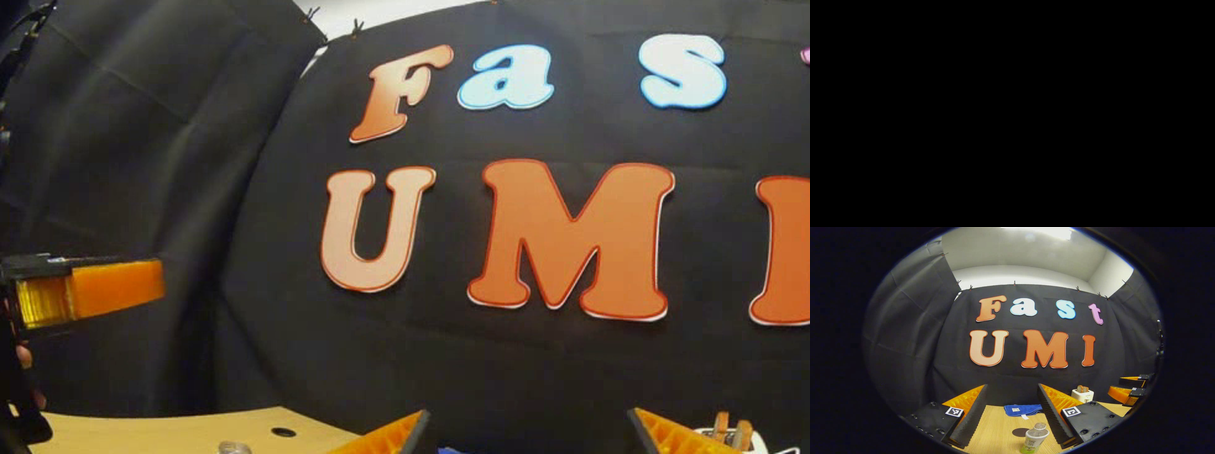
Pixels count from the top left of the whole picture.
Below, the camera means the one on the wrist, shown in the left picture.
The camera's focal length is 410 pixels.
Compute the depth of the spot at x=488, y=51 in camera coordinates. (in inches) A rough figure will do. 36 inches
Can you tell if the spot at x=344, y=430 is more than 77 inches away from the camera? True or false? false
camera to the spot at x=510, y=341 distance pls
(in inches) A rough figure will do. 27 inches
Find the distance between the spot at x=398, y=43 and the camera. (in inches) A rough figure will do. 44 inches
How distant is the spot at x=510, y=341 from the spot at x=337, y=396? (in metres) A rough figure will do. 0.46 metres
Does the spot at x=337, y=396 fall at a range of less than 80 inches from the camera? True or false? true
